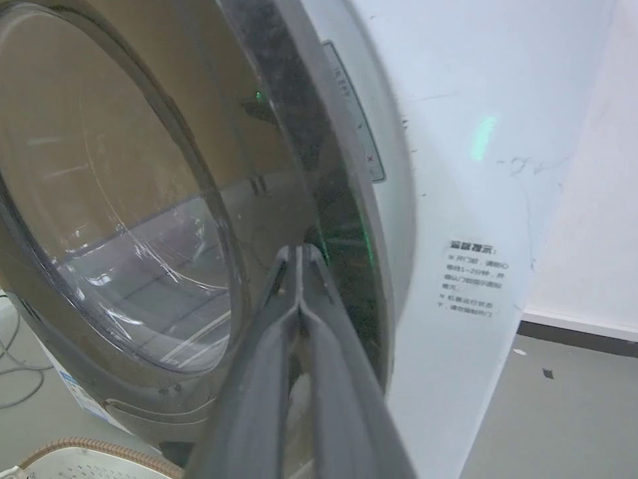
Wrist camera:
<question>whats closer to the camera the washer @ (x=454, y=165) or pixel (x=610, y=266)
Tell me briefly.</question>
<answer>From the camera's viewpoint, the closer of the washer @ (x=454, y=165) and pixel (x=610, y=266) is the washer @ (x=454, y=165).</answer>
<question>Checking: how far is pixel (x=403, y=58) from the washer @ (x=454, y=165) (centimetres)? Tell me briefly.</question>
<answer>From pixel (x=403, y=58) to the washer @ (x=454, y=165) it is 5.6 cm.</answer>
<question>Which would the camera see as farther away: pixel (x=371, y=113) or pixel (x=532, y=46)? Tell me briefly.</question>
<answer>Of pixel (x=371, y=113) and pixel (x=532, y=46), the one farther from the camera is pixel (x=371, y=113).</answer>
<question>Nearer to camera: pixel (x=547, y=379), or pixel (x=534, y=50)? Tell me briefly.</question>
<answer>Of pixel (x=547, y=379) and pixel (x=534, y=50), nearest the camera position is pixel (x=534, y=50).</answer>
